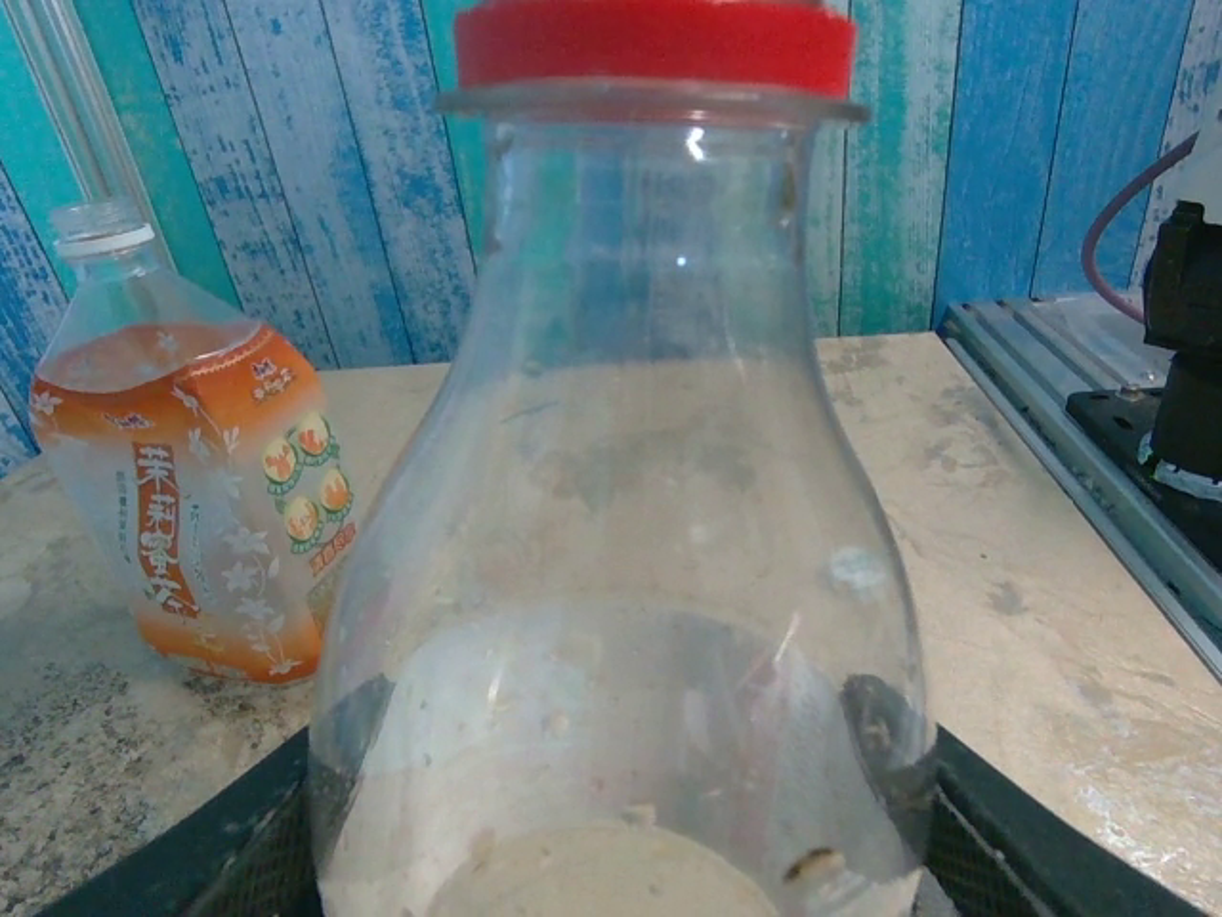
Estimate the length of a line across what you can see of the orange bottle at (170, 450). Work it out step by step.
Physical span ≈ 11.5 cm
Edges: (74, 504), (314, 370)
Apparent span = √((314 − 74)² + (504 − 370)²) = 275 px
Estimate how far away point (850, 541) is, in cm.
7.4
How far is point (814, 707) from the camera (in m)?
0.067
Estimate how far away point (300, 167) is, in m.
0.652
